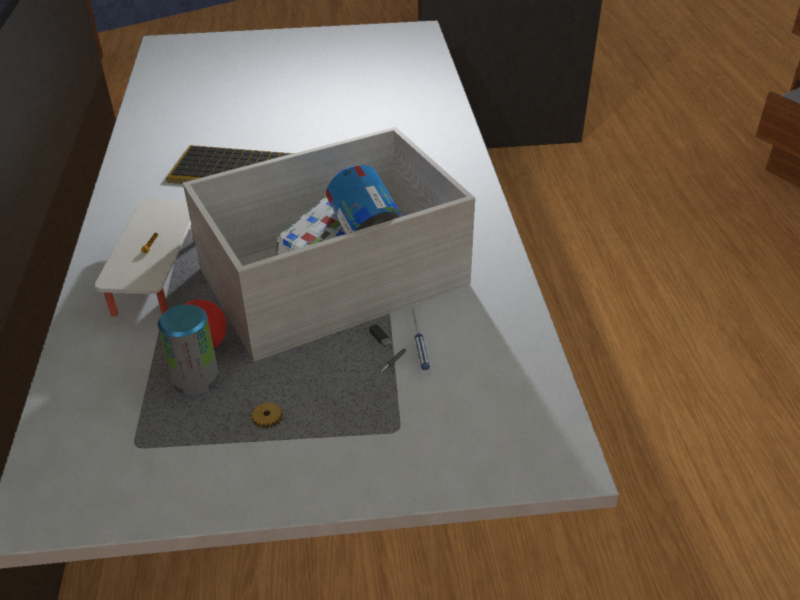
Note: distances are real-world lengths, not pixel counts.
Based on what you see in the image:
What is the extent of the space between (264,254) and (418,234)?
32.4 cm

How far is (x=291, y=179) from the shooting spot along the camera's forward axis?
139.2 centimetres

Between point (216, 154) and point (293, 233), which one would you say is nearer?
point (293, 233)

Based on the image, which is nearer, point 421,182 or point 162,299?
point 162,299

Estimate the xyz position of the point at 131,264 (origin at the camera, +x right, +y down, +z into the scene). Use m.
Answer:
(-0.423, -0.056, 1.308)

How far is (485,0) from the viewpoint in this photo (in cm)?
257.9

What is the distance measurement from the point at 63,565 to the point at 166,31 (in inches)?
108.96

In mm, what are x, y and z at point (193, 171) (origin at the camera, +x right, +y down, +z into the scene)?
(-406, -252, 1633)

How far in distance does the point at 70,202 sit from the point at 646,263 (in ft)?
5.094

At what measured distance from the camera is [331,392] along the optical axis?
1.190 meters

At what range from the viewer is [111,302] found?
1.305m

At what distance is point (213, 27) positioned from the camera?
3.794 metres

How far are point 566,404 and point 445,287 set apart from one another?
0.964 feet

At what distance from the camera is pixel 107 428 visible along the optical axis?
1143 millimetres

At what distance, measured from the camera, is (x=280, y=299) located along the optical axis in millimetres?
1196

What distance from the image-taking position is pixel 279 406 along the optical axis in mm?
1158

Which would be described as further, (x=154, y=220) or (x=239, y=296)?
(x=154, y=220)
